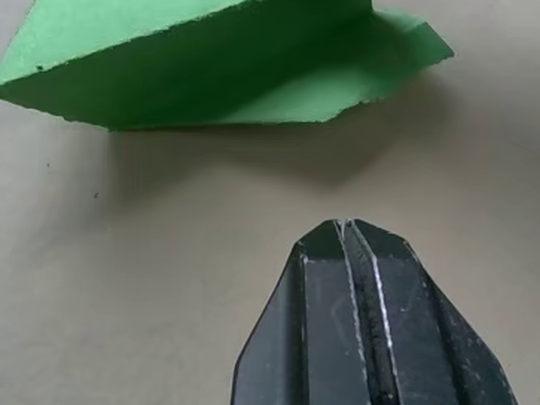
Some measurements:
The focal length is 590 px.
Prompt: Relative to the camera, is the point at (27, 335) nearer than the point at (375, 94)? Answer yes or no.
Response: Yes.

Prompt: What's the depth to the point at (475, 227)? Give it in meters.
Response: 0.180

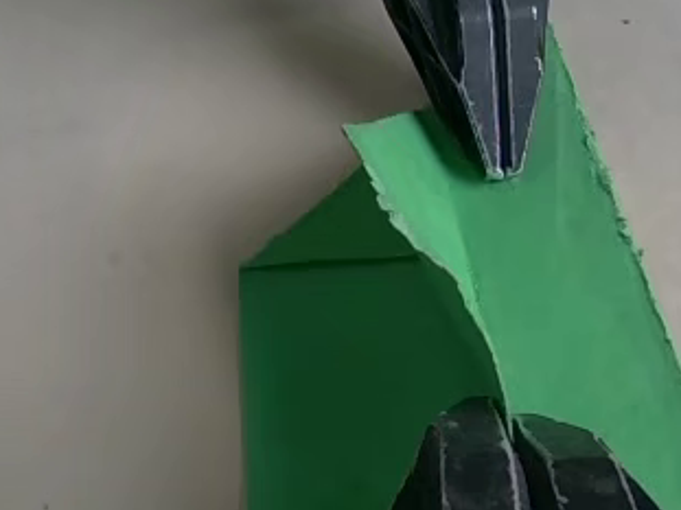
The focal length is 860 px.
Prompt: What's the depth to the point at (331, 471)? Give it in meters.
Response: 0.134

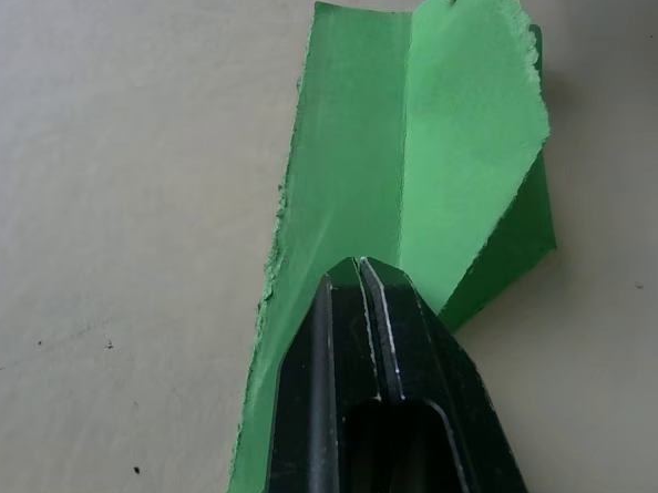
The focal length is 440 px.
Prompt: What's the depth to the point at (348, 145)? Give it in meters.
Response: 0.120

